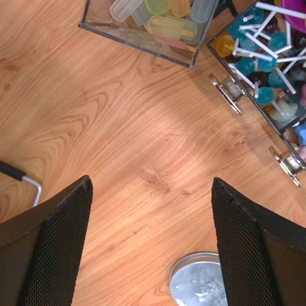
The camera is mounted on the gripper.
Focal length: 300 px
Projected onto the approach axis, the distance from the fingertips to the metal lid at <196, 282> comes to 1 centimeter.
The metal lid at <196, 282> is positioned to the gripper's right.
